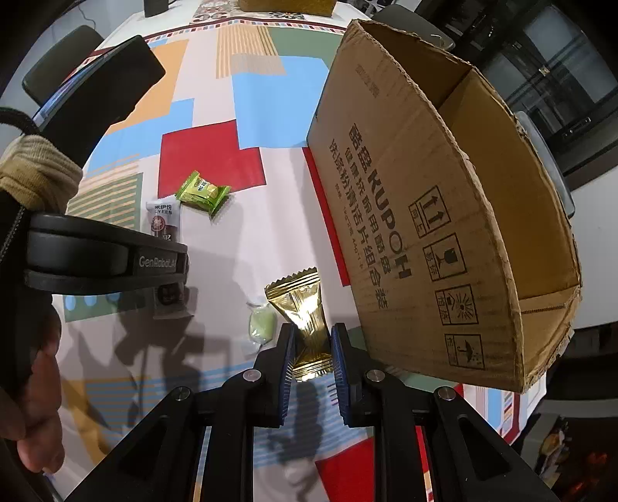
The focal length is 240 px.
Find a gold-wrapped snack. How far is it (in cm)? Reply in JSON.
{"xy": [294, 295], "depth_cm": 11.8}
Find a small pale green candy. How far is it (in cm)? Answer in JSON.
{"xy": [262, 321], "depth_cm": 17.1}
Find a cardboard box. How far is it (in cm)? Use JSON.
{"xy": [458, 246], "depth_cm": 8.3}
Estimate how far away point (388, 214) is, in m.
0.126
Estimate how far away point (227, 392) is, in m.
0.062
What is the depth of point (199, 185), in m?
0.181
